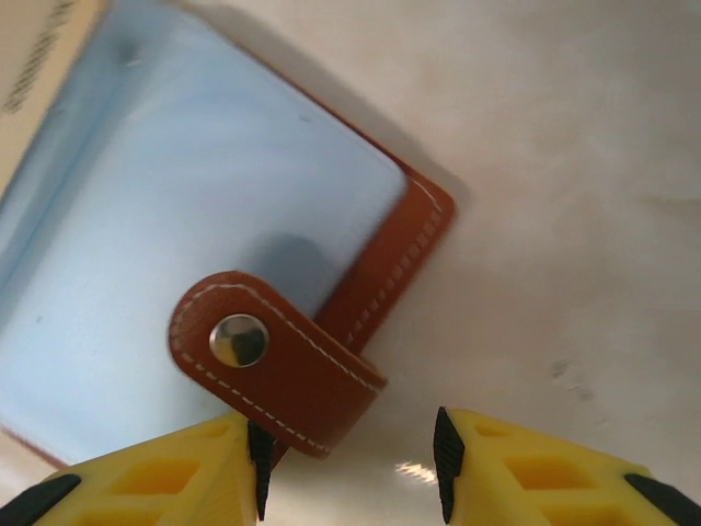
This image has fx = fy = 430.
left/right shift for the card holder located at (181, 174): Left by 37 mm.
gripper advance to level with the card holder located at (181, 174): 23 mm.
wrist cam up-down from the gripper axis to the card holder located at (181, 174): Up by 50 mm.
